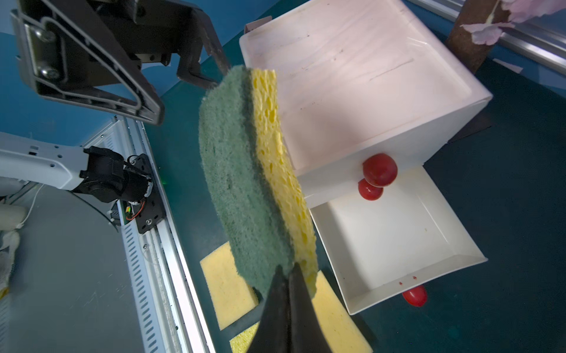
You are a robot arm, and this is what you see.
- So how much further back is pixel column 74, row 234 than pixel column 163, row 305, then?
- 13cm
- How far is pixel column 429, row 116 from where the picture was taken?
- 17cm
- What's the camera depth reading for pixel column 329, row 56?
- 22cm
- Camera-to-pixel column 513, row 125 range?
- 35cm
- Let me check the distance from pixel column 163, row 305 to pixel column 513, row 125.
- 74cm
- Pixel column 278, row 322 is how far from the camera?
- 6cm
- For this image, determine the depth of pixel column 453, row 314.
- 28cm
